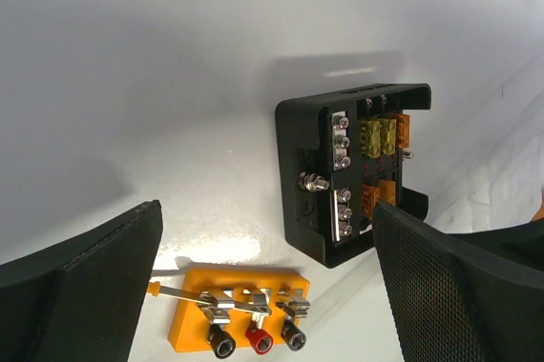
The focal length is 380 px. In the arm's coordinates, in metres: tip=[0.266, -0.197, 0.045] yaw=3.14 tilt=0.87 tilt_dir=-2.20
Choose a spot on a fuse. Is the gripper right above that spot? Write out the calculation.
Fuse: pixel (371, 128)
Going straight down, the gripper lands at: (209, 184)
Offset right in the picture: about 0.075 m
Offset up in the picture: about 0.026 m
Picture right, in the arm's axes = (cos(yaw), sin(yaw)) = (cos(3.14), sin(3.14)) = (-1.000, 0.002)
Picture up, in the arm's axes = (-sin(yaw), cos(yaw)) = (-0.002, -1.000)
Move = offset right * picture right + offset up * picture up = 0.075 * (-1.000, 0.002) + 0.026 * (-0.002, -1.000) = (-0.075, -0.026) m
New position = tip + move = (0.266, -0.197) + (-0.075, -0.026) = (0.191, -0.223) m
Length of the move = sqrt((-0.075)^2 + (-0.026)^2) = 0.079 m
Lined up (within 0.02 m)? 0.079 >= 0.02, so no
